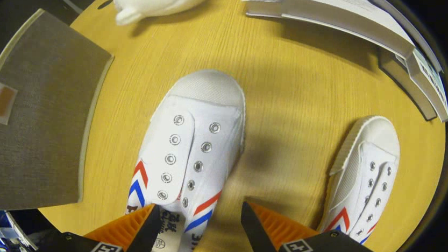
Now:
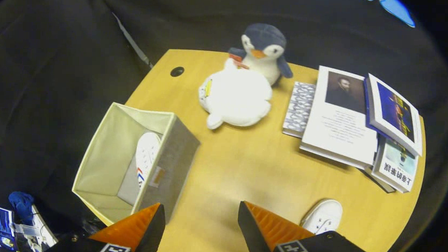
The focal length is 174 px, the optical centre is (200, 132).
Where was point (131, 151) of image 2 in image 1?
hidden
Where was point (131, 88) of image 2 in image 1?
hidden
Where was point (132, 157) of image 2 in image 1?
hidden
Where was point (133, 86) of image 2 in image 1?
hidden
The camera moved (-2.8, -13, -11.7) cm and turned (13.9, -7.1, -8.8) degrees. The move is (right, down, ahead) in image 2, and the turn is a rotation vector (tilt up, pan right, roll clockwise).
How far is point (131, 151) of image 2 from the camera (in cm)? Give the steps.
In image 1: hidden, so can't triangulate
Depth ~ 48.0 cm
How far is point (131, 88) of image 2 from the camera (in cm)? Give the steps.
In image 1: hidden, so can't triangulate
Depth ~ 104.2 cm
